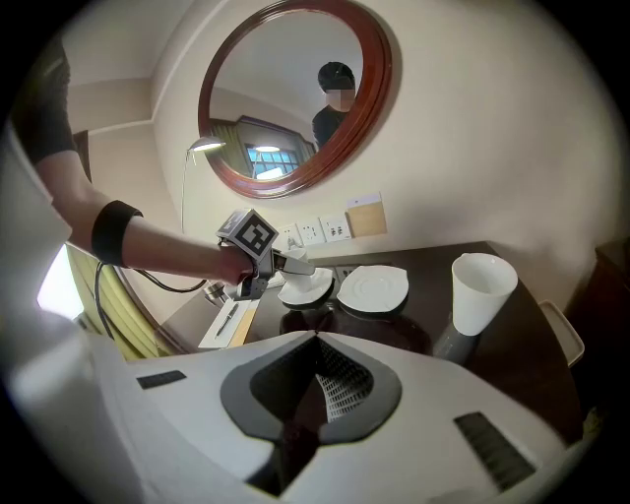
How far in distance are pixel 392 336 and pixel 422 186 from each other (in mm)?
354

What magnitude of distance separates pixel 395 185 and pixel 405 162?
0.207 feet

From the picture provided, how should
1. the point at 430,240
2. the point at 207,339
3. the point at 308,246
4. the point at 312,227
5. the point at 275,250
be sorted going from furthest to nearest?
the point at 308,246 → the point at 312,227 → the point at 430,240 → the point at 207,339 → the point at 275,250

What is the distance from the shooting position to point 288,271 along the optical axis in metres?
0.289

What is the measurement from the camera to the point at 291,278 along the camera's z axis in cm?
34.0

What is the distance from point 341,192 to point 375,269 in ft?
0.781

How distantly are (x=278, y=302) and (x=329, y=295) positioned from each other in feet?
0.460

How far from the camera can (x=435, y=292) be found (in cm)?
22.9

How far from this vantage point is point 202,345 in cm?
29.0

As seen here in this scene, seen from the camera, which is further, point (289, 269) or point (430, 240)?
point (430, 240)

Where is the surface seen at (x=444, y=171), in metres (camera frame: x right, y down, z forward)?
(0.311, -0.204, 0.269)

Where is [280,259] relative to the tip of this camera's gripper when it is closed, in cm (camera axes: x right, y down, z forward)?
(-6.4, -4.4, 16.8)

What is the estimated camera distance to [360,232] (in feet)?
1.454

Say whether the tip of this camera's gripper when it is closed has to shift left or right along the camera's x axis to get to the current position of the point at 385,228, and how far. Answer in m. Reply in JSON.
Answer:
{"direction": "right", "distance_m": 0.204}

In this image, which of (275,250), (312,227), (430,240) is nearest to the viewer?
(275,250)

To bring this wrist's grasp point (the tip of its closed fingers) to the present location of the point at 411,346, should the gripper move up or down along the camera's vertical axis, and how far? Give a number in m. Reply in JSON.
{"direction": "down", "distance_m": 0.078}

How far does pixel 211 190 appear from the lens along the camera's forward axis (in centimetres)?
64.4

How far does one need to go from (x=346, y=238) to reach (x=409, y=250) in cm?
19.4

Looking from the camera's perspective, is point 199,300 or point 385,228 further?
point 199,300

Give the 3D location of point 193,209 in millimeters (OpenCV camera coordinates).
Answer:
(-839, -308, 806)

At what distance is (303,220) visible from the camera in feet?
1.650

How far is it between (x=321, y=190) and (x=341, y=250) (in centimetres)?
20.7

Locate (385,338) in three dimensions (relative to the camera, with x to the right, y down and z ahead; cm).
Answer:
(10.4, 12.9, 19.9)

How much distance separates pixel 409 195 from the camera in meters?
0.335

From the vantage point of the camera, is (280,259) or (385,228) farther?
(385,228)

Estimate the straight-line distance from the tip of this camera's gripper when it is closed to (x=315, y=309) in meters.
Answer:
0.212

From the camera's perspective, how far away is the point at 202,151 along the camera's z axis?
546 millimetres
